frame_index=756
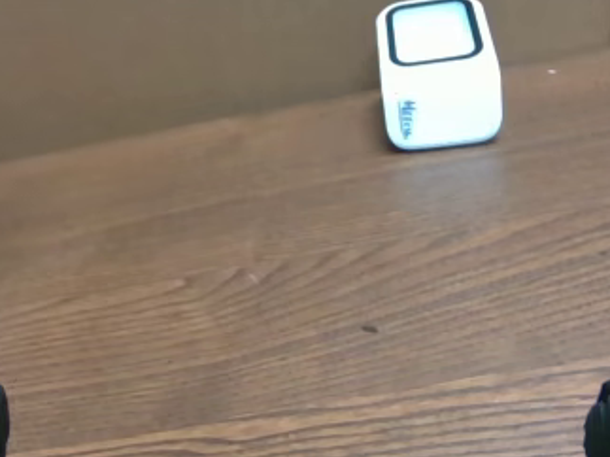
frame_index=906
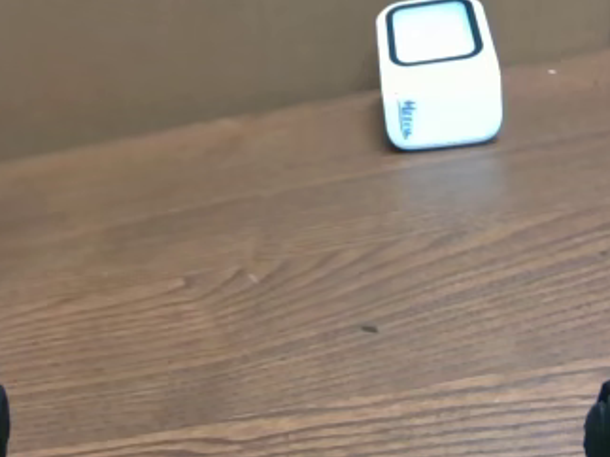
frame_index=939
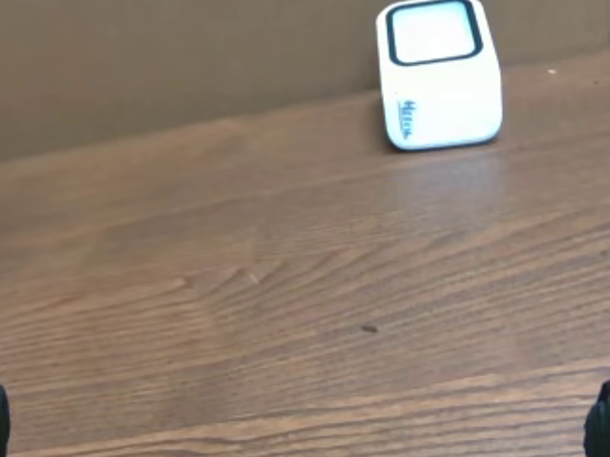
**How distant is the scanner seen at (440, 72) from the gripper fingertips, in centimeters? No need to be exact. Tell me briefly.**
41 centimetres away.

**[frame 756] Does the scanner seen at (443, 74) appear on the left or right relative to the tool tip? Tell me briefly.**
right

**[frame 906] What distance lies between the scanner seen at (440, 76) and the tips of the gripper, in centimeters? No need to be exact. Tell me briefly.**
Looks like 41 centimetres.

